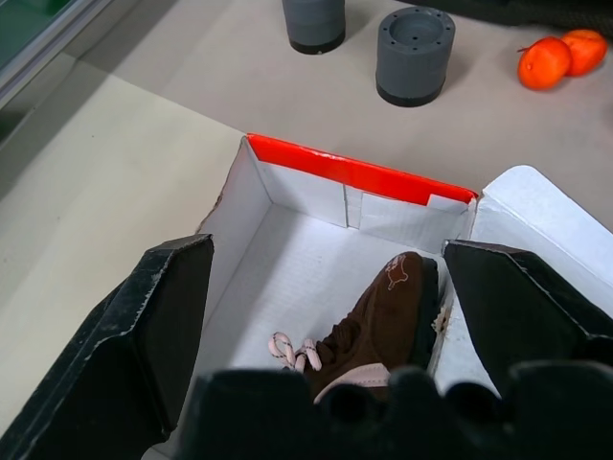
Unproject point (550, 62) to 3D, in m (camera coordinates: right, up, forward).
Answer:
(0.218, 0.146, 0.328)

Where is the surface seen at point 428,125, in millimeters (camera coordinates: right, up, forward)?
(117, 97, 349)

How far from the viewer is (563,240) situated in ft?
0.640

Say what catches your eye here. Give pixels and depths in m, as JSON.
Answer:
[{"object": "shoe", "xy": [378, 327], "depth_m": 0.218}]

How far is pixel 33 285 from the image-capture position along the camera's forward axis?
1.066 ft

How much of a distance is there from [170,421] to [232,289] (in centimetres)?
22.5

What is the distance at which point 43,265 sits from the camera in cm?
33.3

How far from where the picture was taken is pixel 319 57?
412mm

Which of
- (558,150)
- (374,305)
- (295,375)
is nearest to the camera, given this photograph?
(295,375)

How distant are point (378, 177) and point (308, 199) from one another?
0.070 m

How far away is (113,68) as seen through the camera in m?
0.451

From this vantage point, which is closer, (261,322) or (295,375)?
(295,375)

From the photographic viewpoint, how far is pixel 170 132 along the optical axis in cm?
38.9

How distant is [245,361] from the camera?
26.1 centimetres

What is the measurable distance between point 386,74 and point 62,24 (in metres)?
0.315

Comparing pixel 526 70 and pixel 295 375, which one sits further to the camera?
pixel 526 70

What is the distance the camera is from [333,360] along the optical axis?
22.8cm

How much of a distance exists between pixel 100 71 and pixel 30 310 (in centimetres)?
29.4
